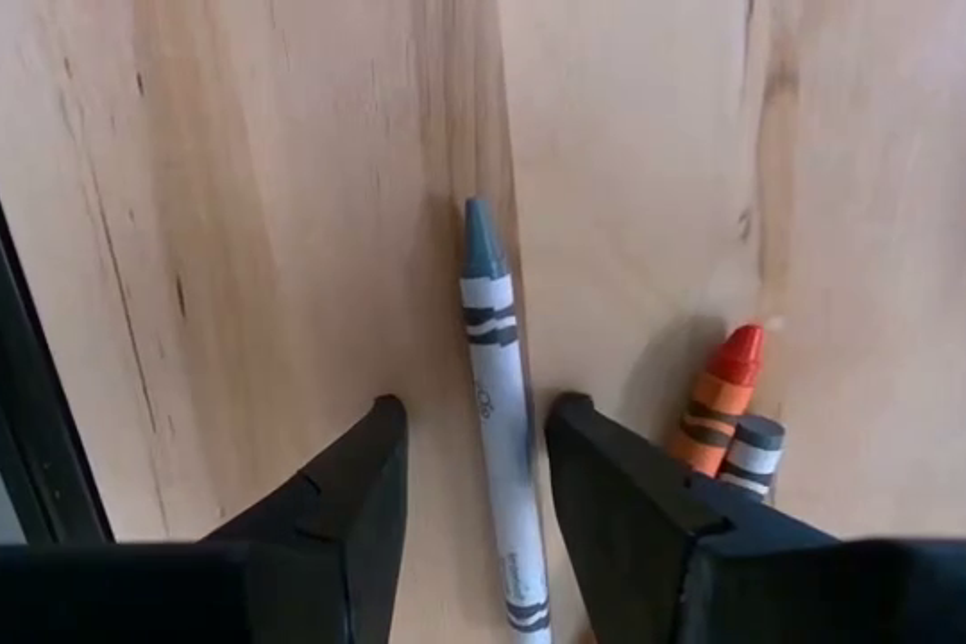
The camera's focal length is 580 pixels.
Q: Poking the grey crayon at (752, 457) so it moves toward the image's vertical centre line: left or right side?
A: Right
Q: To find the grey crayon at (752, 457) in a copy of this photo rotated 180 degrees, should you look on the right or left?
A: Left
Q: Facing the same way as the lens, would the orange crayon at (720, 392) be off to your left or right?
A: Right
